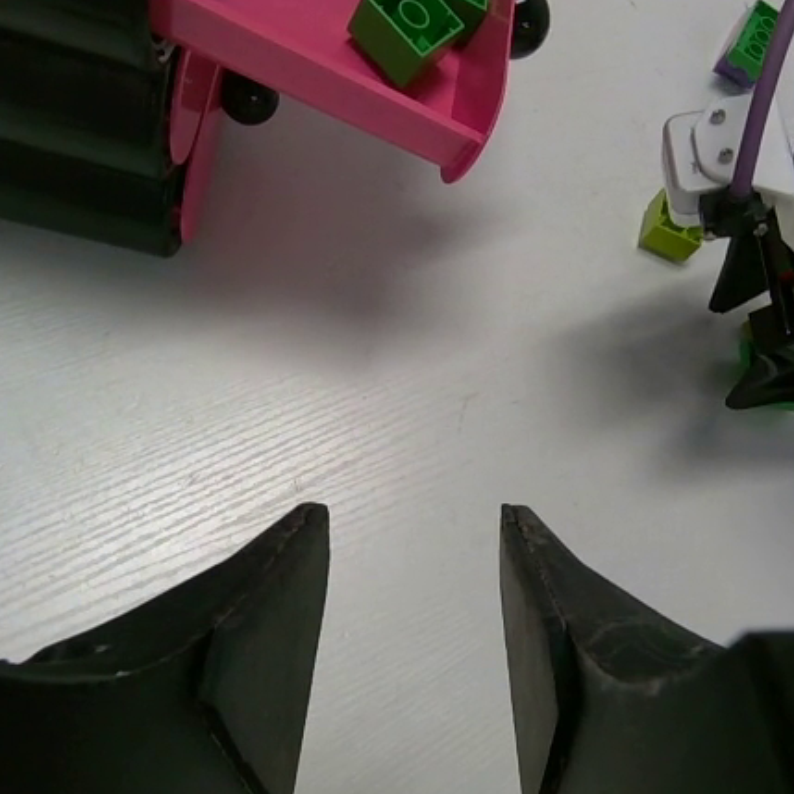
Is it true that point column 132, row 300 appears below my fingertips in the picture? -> no
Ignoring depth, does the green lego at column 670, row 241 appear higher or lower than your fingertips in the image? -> higher
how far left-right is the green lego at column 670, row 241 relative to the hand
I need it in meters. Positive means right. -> 0.145
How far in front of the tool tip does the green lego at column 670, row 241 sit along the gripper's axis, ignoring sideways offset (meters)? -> 0.292
